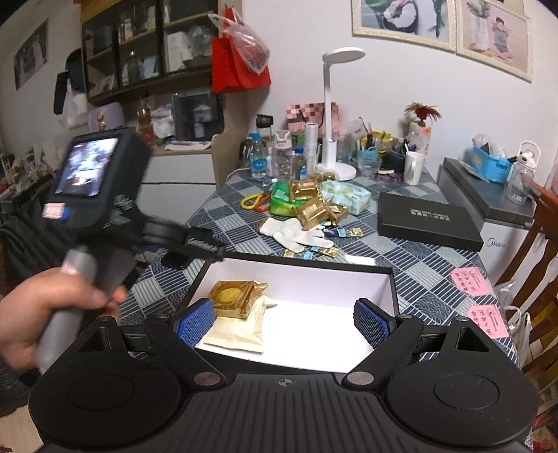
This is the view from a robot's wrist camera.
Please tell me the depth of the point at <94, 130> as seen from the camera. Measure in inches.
About 43.8 inches.
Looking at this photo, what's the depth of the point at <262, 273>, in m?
Its depth is about 0.468 metres.
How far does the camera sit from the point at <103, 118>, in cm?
I'd estimate 108.0 centimetres.
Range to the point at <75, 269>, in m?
It's about 0.140 metres away.
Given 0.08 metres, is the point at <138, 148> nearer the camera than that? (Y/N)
N
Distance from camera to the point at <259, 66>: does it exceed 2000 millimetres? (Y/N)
N
